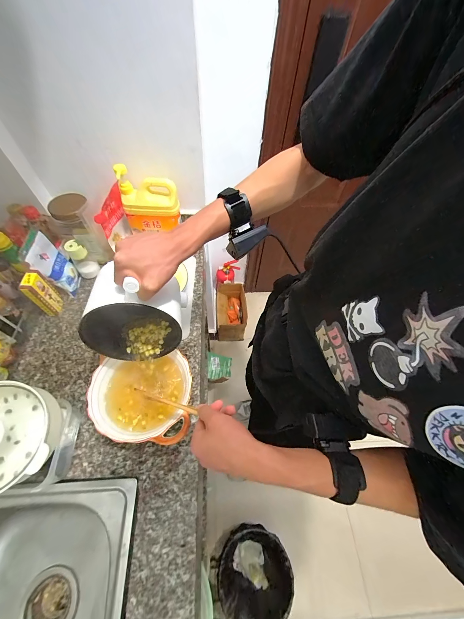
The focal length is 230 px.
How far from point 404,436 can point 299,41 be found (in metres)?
1.04

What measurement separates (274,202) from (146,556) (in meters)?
0.62

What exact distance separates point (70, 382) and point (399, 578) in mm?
1538

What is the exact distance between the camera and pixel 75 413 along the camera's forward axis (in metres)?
0.50

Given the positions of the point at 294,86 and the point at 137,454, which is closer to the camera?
the point at 137,454

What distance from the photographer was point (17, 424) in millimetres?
430

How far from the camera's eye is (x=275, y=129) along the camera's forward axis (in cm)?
89.7

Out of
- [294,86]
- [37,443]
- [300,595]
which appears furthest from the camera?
[300,595]

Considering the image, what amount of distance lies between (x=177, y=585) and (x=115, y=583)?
9.9 cm

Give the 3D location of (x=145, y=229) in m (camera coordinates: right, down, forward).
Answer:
(-0.247, -0.226, 0.669)

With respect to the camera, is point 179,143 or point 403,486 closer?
point 403,486

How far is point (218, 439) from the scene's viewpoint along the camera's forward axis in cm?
29.8

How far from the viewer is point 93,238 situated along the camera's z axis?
0.65 meters

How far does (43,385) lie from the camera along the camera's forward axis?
1.746 ft

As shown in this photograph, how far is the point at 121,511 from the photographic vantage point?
418 millimetres

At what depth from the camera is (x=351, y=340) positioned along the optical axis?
0.27 metres

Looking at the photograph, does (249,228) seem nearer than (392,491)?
No

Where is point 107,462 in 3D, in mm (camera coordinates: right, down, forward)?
(-249, 306, 461)

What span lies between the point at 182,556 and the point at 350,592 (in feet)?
3.65

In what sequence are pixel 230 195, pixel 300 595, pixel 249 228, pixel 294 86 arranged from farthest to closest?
pixel 300 595, pixel 294 86, pixel 249 228, pixel 230 195

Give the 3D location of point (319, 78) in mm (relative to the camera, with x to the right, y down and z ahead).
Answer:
(296, -779, 808)

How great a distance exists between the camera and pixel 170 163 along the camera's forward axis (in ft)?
2.08
